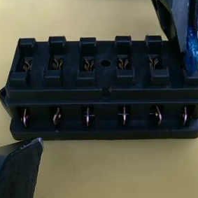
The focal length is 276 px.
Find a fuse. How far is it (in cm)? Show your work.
Position in the image: (193, 48)
Endpoints: (192, 72), (197, 34)
Span in pixels = sqrt((197 - 192)^2 + (72 - 34)^2) = 38 px
Actual span: about 1.8 cm
Depth = focal length * actual span / span in pixels = 276 * 1.8 / 38 = 13.1 cm
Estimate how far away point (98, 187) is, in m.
0.125
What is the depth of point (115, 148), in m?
0.139
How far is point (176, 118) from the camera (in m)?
0.136
